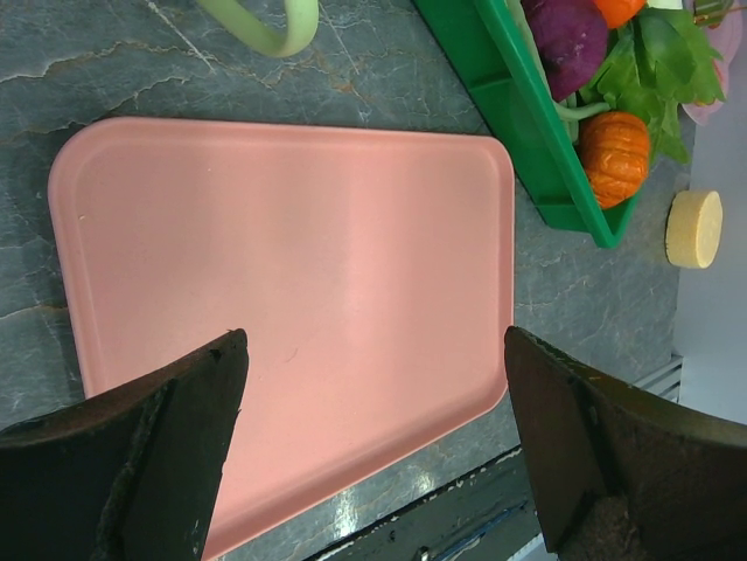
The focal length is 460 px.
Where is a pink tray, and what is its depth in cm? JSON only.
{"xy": [356, 248], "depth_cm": 28.7}
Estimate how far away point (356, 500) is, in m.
0.32
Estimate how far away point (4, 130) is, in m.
0.17
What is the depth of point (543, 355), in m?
0.12
